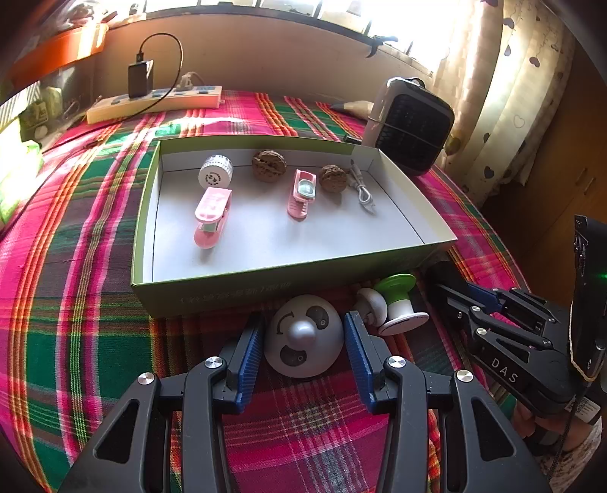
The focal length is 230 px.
Taking depth into account, the spot at (195, 79) and the dome seen at (303, 335) are 48.7 centimeters apart.
A string stretched from the spot at (405, 236) to the spot at (338, 69) would measure 50.6 centimeters.
The depth of the dome seen at (303, 335) is 10.4 centimeters.
The distance from the camera to the spot at (405, 236) is 21.3 centimeters.
The Euclidean distance from the spot at (379, 323) to the spot at (365, 386) measures 6.2 centimeters.
Seen from the camera, the spot at (369, 82) lies at a depth of 47.9 centimeters.
